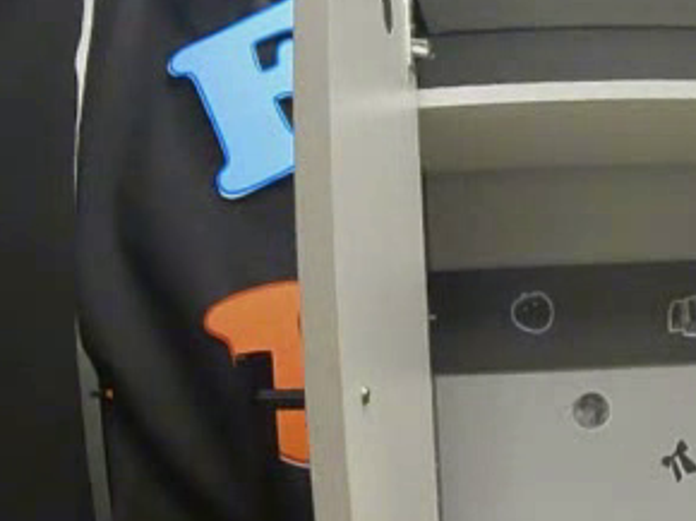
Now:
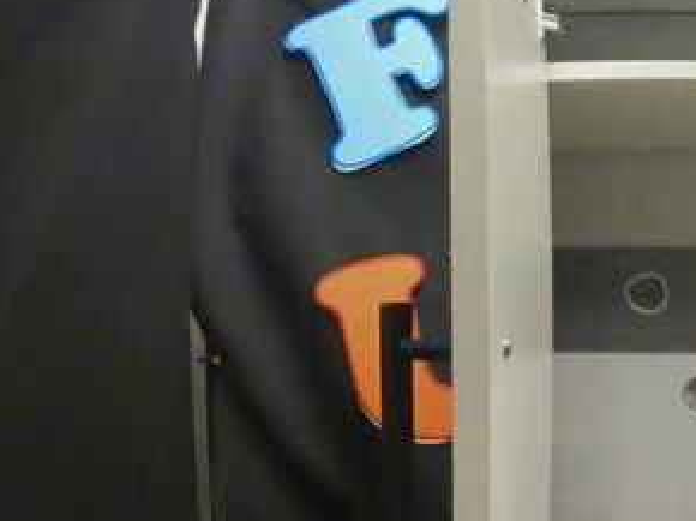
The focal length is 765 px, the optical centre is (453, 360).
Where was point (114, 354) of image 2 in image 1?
[7, 390]
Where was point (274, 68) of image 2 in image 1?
[159, 94]
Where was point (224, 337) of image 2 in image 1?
[116, 369]
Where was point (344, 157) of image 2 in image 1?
[229, 183]
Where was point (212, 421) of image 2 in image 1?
[110, 453]
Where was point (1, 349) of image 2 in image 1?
out of view
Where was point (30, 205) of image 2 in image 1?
out of view
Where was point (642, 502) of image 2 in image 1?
out of view
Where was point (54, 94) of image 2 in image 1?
out of view
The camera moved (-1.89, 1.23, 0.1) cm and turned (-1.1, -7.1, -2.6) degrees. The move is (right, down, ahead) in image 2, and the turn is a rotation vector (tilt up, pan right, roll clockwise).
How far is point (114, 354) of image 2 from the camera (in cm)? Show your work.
Same point in image 1: (7, 390)
Lens distortion: too large to triangulate
Depth ≈ 87.5 cm
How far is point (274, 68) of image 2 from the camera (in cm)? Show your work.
Same point in image 1: (159, 94)
Lens distortion: too large to triangulate
Depth ≈ 101.7 cm
